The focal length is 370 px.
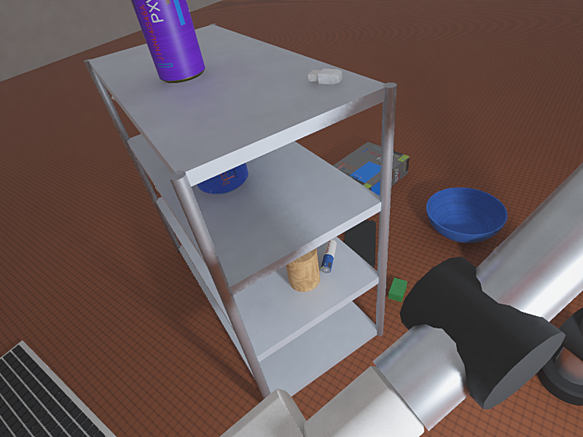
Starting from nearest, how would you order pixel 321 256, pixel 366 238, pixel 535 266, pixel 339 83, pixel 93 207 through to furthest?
pixel 535 266, pixel 339 83, pixel 321 256, pixel 366 238, pixel 93 207

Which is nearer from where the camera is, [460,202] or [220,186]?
[220,186]

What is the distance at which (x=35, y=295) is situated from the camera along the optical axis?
0.93 meters

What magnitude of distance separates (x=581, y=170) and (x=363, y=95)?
0.21 meters

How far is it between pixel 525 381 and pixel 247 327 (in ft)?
1.31

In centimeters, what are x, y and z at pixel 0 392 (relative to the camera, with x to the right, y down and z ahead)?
(-57.4, 34.4, 72.0)

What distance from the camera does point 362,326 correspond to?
0.72 m

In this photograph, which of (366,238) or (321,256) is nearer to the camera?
(321,256)

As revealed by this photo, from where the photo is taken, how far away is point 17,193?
133.8 centimetres

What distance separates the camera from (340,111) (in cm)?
38.3

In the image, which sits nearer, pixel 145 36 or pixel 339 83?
pixel 339 83

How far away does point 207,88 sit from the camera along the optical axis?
47.1 cm

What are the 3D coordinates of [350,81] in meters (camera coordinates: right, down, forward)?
(0.069, -0.159, 0.424)

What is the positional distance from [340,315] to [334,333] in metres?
0.04

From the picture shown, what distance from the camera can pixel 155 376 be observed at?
72.1 centimetres

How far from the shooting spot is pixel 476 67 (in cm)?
164.0

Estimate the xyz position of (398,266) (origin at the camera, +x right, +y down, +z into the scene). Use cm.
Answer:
(24.9, 11.2, 84.5)

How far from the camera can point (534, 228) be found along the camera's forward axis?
23.7 centimetres

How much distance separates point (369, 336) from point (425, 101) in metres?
1.09

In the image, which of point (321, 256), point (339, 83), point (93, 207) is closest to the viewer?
point (339, 83)

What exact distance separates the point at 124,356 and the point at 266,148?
2.074ft

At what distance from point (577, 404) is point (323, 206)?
51.9cm

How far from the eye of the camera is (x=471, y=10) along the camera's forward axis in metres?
2.31
